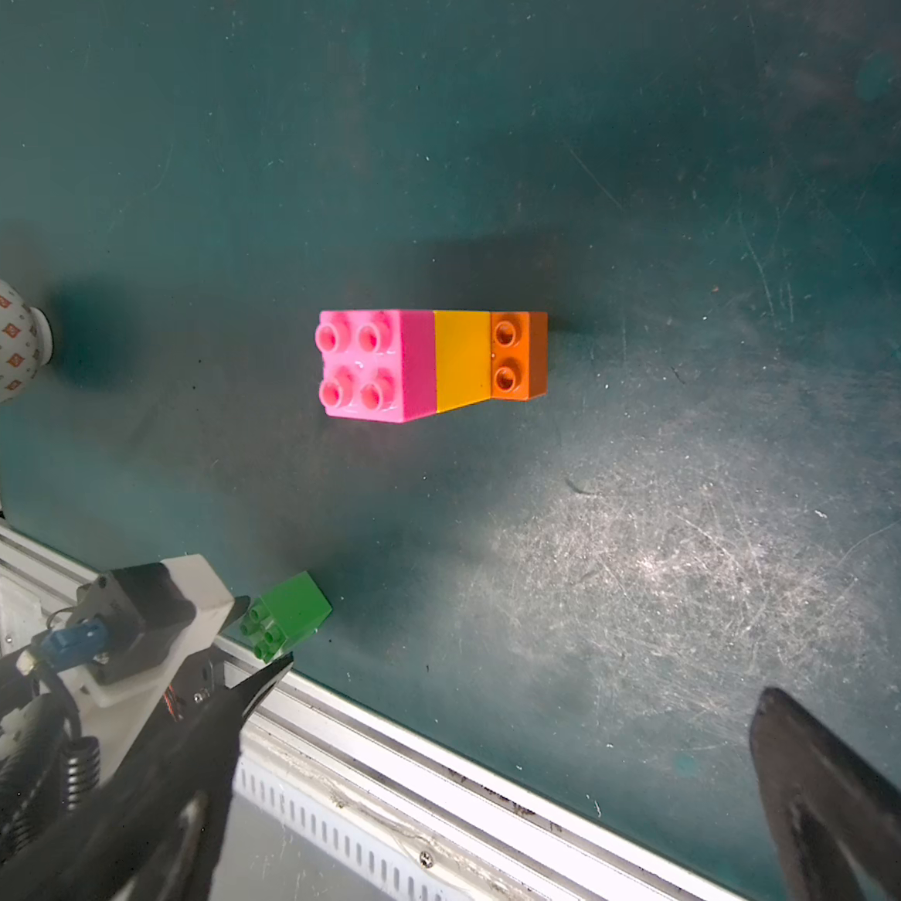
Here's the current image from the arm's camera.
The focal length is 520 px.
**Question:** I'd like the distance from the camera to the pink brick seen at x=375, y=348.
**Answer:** Looks like 15.5 cm.

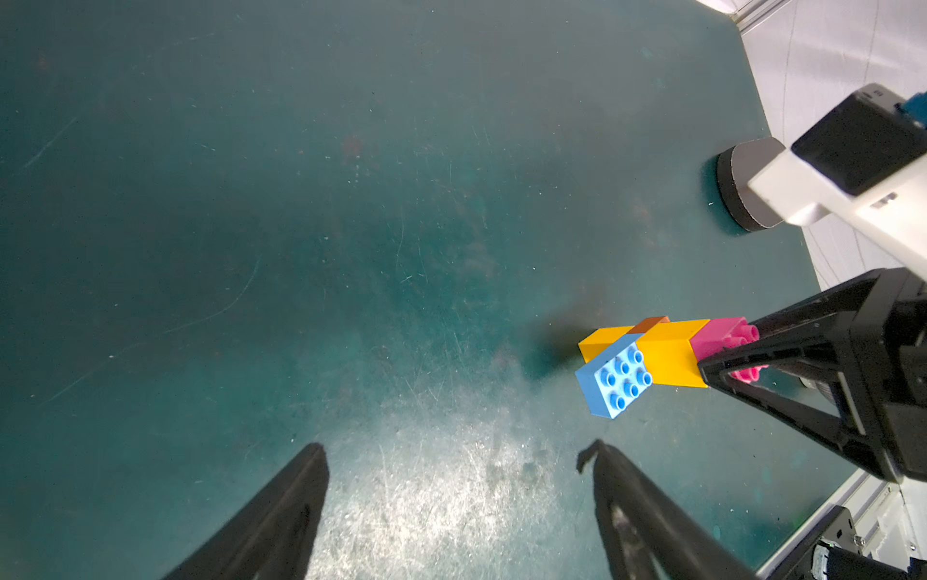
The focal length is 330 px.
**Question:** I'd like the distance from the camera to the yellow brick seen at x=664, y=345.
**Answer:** Looks like 21.7 cm.

